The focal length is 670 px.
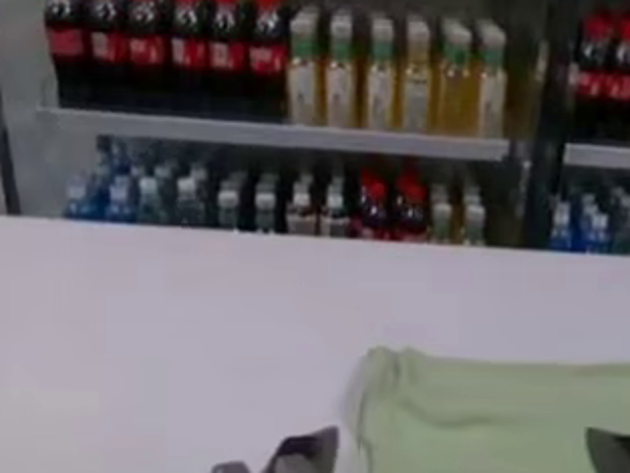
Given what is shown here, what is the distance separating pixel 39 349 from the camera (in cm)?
46.6

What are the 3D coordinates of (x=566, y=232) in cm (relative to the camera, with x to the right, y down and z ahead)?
(52.9, -1.0, 134.0)

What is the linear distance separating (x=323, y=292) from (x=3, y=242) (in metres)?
0.27

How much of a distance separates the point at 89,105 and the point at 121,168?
0.22 meters

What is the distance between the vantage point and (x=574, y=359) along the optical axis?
447mm

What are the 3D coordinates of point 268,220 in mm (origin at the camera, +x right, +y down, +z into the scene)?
(-88, -31, 1390)

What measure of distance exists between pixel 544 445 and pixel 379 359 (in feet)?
0.42

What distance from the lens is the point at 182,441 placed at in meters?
0.39

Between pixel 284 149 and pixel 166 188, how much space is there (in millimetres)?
307

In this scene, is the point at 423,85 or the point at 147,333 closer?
the point at 147,333

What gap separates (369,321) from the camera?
0.49m

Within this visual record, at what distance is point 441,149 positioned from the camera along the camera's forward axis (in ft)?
4.19

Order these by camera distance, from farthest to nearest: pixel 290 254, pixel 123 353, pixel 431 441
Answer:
pixel 290 254 → pixel 123 353 → pixel 431 441

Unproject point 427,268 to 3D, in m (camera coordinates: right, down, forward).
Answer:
(0.098, 0.028, 0.565)

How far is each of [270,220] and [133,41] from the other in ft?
1.34

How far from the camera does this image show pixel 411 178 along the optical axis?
1.41m

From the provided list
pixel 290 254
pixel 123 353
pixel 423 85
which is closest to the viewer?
pixel 123 353

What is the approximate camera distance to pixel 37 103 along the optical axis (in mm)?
1366

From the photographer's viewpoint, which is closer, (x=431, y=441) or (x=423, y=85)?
(x=431, y=441)

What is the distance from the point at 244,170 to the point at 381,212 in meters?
0.35

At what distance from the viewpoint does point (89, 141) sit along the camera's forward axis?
1635mm

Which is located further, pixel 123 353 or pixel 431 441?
pixel 123 353

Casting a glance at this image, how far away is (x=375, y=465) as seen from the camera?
1.193ft
